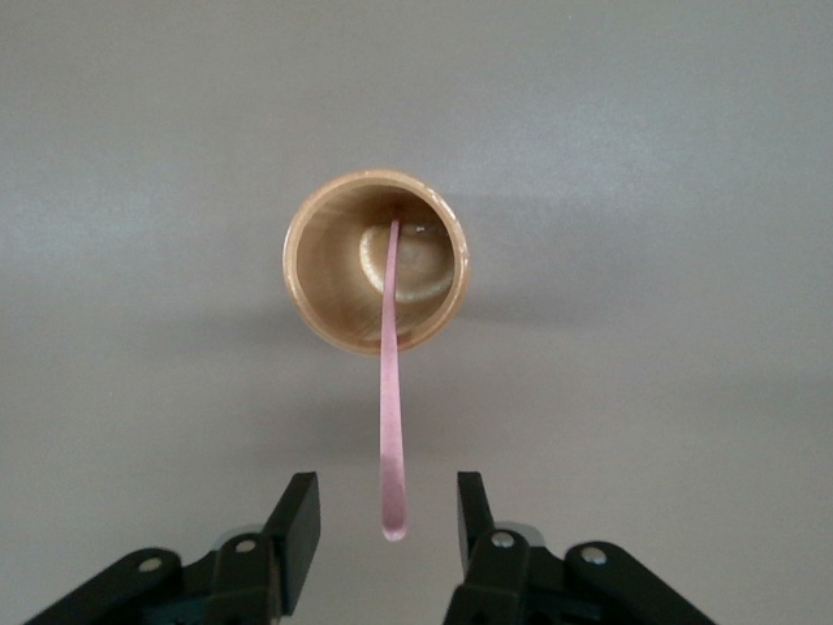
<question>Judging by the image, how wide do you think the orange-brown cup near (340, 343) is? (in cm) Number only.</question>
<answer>8.4</answer>
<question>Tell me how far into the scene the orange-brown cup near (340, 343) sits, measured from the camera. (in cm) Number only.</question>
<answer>23.4</answer>
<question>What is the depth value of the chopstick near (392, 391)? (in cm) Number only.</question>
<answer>19.7</answer>
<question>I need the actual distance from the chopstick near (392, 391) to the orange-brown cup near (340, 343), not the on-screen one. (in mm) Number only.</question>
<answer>48</answer>
